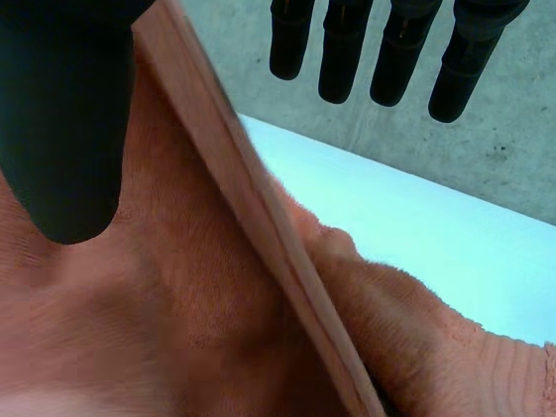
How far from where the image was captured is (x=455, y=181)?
0.574 m

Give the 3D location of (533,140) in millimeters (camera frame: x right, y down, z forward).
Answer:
(338, -90, 508)

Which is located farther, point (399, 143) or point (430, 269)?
point (399, 143)

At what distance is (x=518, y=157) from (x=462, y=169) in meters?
0.073

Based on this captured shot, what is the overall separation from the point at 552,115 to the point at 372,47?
260 mm

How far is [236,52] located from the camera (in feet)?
2.314

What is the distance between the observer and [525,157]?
51.9 centimetres

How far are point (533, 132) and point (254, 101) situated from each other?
1.458ft

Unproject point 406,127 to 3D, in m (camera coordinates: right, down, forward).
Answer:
(0.196, -0.123, 0.589)

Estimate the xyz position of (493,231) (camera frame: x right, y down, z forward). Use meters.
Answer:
(0.265, 0.028, 0.477)

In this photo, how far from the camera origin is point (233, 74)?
0.722 m

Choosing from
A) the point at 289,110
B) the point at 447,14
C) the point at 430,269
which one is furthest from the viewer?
the point at 289,110

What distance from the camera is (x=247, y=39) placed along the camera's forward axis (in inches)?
27.04

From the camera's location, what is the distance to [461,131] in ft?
1.807

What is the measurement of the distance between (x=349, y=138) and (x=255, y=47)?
235mm

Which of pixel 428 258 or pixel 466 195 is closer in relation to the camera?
pixel 428 258

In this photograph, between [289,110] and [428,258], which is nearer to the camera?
[428,258]

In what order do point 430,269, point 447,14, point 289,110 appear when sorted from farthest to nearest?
point 289,110 > point 447,14 > point 430,269

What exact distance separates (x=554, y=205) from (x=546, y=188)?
2.5 cm

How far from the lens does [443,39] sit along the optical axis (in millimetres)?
531

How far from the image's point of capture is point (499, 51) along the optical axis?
500mm

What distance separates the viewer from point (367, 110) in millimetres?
613

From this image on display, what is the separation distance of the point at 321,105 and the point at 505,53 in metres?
0.272
